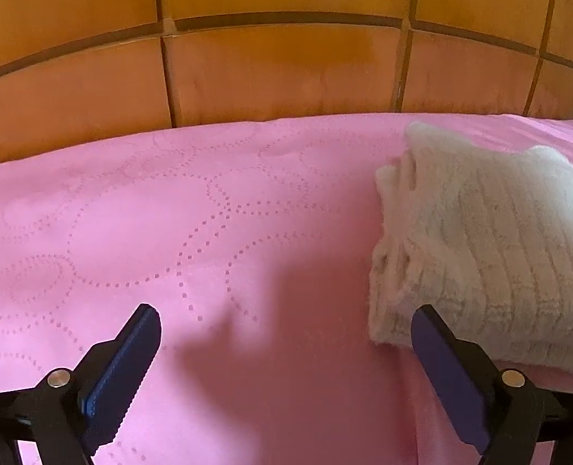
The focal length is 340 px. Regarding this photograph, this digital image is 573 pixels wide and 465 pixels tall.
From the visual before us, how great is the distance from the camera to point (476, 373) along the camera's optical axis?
7.6cm

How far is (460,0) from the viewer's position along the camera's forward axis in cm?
44.8

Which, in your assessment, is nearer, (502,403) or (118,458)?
(502,403)

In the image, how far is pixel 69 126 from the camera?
18.01 inches

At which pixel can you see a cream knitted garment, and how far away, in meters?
[501,248], 0.186 meters

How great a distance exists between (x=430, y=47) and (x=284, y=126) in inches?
12.53

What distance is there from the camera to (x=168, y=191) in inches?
13.74

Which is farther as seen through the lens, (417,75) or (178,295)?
(417,75)

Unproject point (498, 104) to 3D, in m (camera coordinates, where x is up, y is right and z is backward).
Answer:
(0.285, 0.487, -0.622)

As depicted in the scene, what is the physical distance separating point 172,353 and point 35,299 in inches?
5.70

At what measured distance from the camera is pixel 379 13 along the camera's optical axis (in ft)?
1.504

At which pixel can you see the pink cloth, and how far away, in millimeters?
[123, 237], 295 millimeters

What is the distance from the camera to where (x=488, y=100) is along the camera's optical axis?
0.609 m

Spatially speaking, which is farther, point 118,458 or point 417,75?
point 417,75

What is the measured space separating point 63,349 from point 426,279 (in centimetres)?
24.7

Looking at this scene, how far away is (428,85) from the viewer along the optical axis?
1.860 ft

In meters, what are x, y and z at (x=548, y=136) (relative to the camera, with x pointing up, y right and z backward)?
(0.204, 0.586, -0.566)

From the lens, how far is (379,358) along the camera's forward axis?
20.9 centimetres

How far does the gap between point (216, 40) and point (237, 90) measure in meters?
0.091
